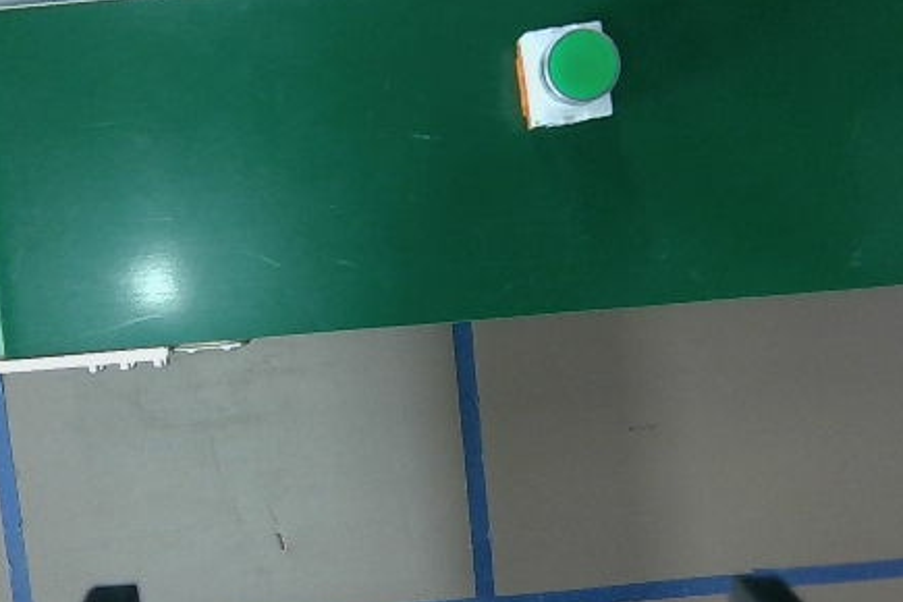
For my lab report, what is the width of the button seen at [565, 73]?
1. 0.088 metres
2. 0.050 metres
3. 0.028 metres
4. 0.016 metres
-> 3.
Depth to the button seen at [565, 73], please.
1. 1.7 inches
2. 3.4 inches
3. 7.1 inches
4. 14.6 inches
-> 4.
